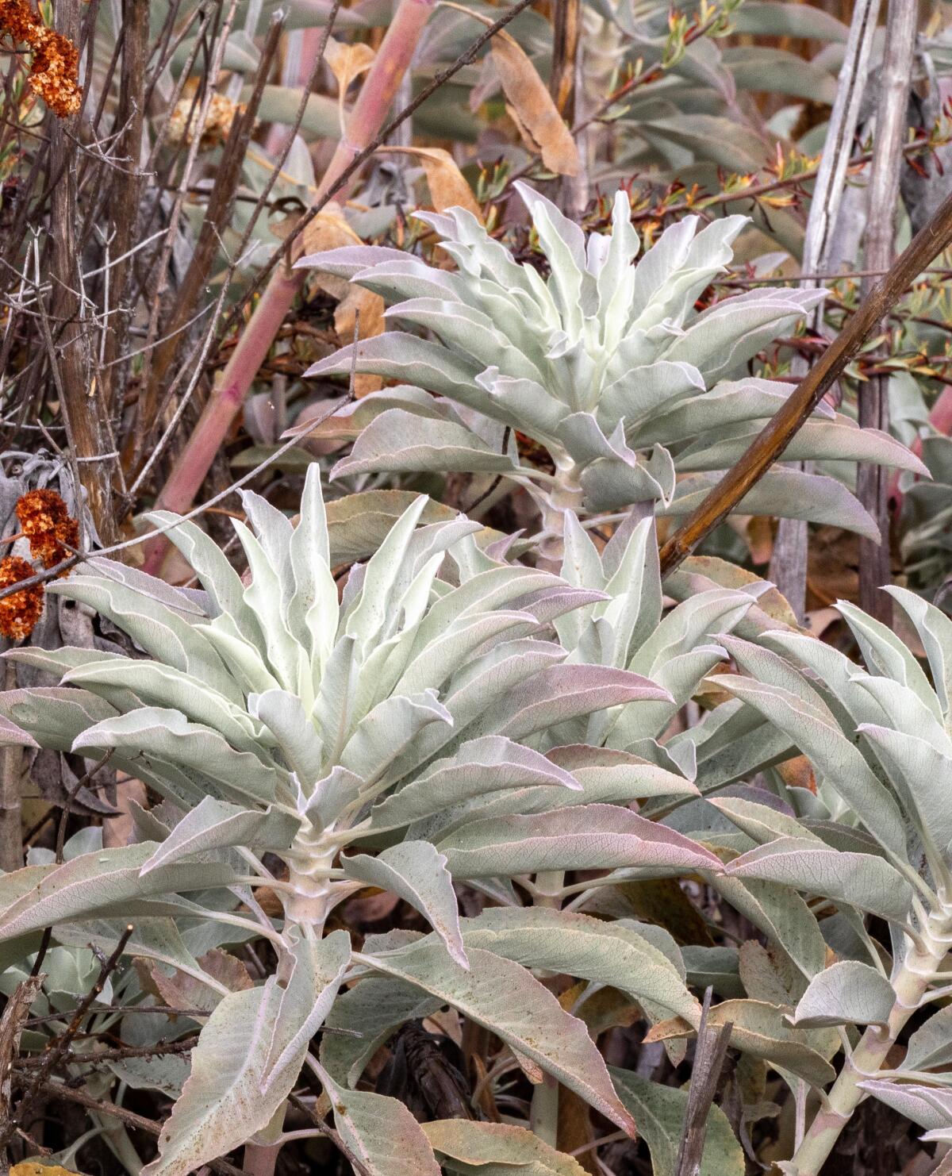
the curled leaf seen at <442, 179> span across - 1.7 centimetres
the silvery-green leaf seen at <571, 844> camera depth - 50.6 centimetres
the thick white stem seen at <556, 514> width estimate - 1.2 centimetres
greater camera distance (the curled leaf seen at <442, 179>, the dried flower head seen at <47, 527>) - The curled leaf
the dried flower head seen at <47, 527> longest visible dimension - 2.5 centimetres
physical length of the sage leaf rosette seen at <585, 370> - 20.9 centimetres
